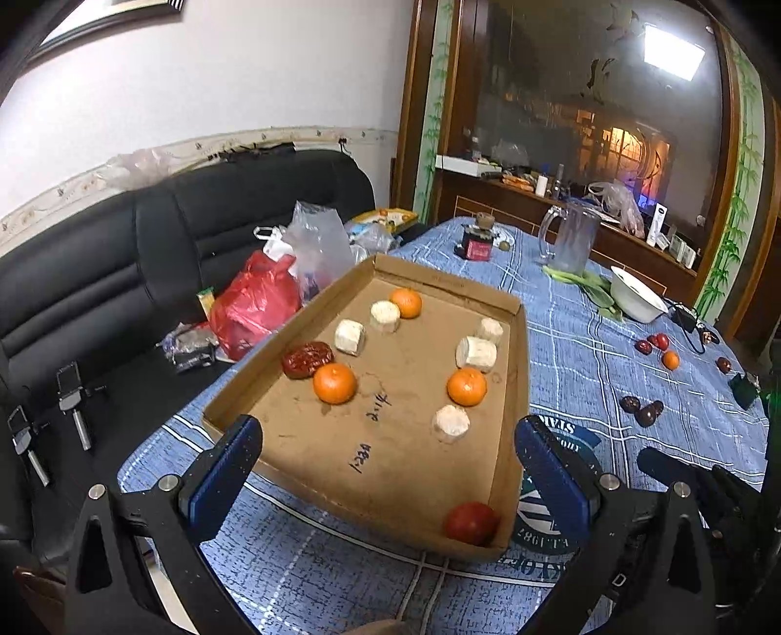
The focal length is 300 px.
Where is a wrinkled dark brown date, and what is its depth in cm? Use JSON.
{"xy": [299, 365], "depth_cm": 24.0}
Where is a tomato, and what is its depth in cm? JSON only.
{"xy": [473, 523], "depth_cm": 14.5}
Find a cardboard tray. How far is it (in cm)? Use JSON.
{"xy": [400, 490], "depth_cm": 18.3}
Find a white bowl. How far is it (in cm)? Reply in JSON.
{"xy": [630, 294], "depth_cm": 40.7}
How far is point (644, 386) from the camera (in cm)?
29.0
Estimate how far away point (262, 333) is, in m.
0.650
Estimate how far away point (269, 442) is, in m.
0.197
